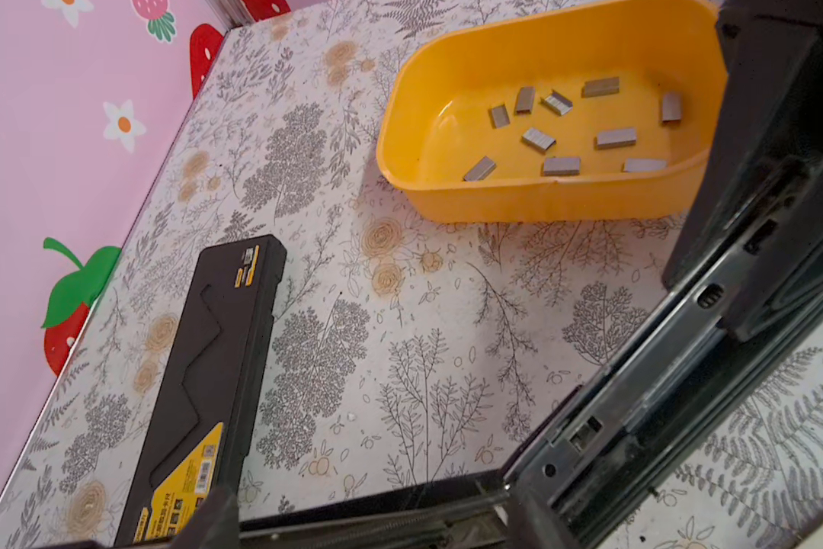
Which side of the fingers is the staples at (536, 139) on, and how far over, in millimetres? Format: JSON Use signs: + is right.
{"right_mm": 139}
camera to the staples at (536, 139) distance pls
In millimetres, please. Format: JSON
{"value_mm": 427}
